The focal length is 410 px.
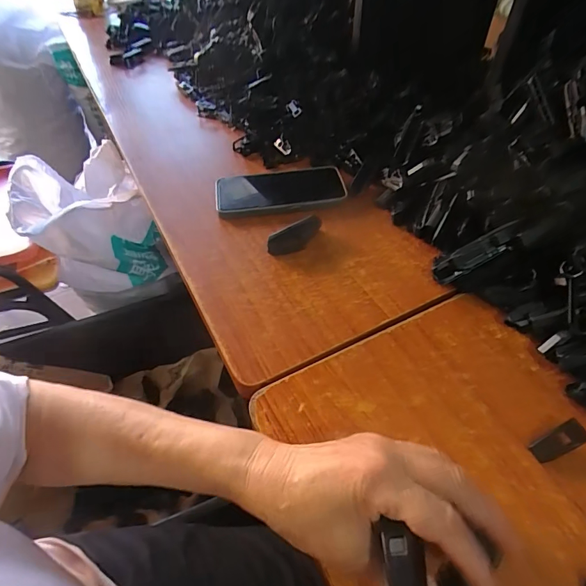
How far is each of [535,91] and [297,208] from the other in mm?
307

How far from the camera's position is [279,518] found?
243 mm

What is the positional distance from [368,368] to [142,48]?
0.870 m

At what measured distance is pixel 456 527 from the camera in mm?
221

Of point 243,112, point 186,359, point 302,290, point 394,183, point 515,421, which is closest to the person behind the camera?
point 515,421

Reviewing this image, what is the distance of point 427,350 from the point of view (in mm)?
378

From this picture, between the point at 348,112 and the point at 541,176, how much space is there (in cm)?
31.4

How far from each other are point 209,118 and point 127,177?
0.585 ft

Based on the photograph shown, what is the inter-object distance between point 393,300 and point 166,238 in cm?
26.9

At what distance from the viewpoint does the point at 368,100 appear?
635mm

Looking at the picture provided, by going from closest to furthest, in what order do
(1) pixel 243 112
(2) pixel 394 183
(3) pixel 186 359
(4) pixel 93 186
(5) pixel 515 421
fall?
(5) pixel 515 421 < (2) pixel 394 183 < (1) pixel 243 112 < (4) pixel 93 186 < (3) pixel 186 359

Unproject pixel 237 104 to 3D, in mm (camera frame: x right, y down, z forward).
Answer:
(-87, -297, 640)

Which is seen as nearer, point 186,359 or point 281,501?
point 281,501

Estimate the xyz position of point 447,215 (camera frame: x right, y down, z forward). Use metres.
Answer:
(0.173, -0.087, 0.455)

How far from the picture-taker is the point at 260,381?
355 mm

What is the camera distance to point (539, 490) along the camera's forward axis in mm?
301

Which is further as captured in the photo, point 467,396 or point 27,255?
point 27,255

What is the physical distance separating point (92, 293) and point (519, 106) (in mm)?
842

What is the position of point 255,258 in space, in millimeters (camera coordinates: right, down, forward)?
(-43, -39, 462)

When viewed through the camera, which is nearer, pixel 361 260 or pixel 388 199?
pixel 361 260

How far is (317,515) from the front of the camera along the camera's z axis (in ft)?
0.772

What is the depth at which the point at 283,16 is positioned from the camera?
72.2 centimetres

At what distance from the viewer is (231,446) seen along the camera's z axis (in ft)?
0.895
